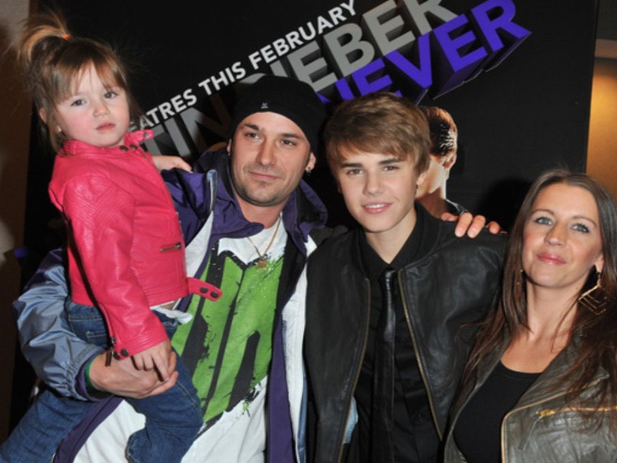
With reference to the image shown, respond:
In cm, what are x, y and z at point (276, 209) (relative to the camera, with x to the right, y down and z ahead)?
(-11, -8, 249)

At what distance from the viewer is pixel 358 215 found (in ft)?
7.43

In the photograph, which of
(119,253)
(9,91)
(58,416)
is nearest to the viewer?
(119,253)

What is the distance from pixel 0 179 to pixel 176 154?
0.83 metres

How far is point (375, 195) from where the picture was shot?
2232mm

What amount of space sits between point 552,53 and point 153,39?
2062mm

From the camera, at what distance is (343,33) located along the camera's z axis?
3.57 m

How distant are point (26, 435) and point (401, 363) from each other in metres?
1.13

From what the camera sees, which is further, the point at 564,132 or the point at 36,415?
the point at 564,132

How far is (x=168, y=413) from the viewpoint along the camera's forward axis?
6.84 ft

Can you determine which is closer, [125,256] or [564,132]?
[125,256]

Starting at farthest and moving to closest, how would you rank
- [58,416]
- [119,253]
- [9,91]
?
[9,91] > [58,416] > [119,253]

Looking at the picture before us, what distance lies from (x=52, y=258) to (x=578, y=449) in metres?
1.64

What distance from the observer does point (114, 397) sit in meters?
2.18

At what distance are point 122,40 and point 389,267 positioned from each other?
72.6 inches

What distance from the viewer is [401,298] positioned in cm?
220

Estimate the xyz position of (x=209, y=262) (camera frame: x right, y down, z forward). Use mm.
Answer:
(-319, 99, 2346)

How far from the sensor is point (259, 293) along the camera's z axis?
2.38 meters

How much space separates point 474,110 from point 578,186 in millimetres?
1775

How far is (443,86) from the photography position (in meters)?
3.63

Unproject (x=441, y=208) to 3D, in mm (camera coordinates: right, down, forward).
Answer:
(690, -118, 3674)

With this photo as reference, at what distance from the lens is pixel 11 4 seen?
3458mm

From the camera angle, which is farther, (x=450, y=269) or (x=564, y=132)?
(x=564, y=132)
